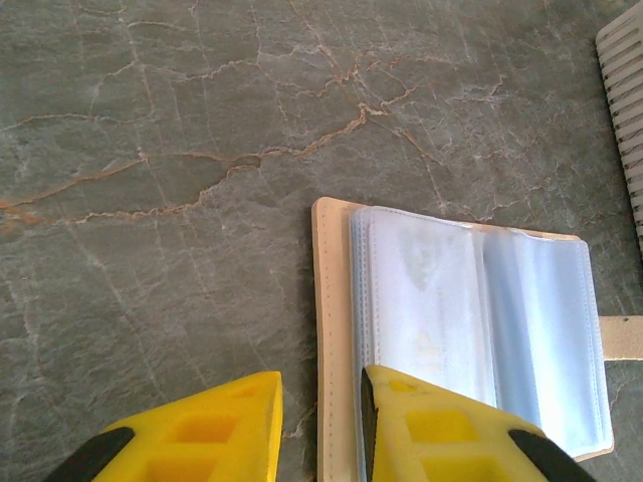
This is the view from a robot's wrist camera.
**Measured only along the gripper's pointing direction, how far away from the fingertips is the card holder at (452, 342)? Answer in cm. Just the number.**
4.5

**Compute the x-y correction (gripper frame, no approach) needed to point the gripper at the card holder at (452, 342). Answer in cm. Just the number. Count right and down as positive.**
(4.8, 2.4)

